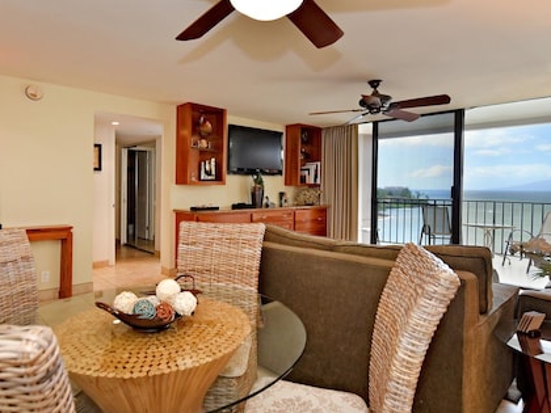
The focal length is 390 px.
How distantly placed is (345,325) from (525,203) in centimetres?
534

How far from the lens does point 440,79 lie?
395 cm

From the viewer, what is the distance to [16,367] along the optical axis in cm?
49

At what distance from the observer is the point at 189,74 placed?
3644 millimetres

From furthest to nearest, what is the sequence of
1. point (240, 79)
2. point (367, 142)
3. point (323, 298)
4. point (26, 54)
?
1. point (367, 142)
2. point (240, 79)
3. point (26, 54)
4. point (323, 298)

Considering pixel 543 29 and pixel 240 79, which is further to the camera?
pixel 240 79

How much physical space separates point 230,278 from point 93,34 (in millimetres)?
2010

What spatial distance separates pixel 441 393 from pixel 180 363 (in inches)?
46.0

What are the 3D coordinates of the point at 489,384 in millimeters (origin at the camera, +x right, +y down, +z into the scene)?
(1017, 854, 1893)

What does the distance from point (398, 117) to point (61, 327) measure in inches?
158

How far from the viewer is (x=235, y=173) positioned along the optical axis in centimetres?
579

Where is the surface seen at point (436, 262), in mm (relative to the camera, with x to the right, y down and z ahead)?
(470, 168, 1168)

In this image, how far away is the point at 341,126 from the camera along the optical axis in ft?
21.8

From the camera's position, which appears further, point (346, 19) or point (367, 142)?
point (367, 142)

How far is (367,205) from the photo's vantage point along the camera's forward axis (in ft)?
21.8

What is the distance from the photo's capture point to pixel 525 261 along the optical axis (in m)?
6.09

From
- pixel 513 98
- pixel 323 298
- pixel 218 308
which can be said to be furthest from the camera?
pixel 513 98

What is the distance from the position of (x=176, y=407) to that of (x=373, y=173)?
231 inches

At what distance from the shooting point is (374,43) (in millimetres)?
2989

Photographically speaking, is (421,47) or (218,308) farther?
(421,47)

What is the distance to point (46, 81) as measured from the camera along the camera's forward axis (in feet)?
12.7

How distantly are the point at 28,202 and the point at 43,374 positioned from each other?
400 cm

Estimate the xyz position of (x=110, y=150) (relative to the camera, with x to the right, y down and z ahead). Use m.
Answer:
(-2.41, -0.82, 5.48)
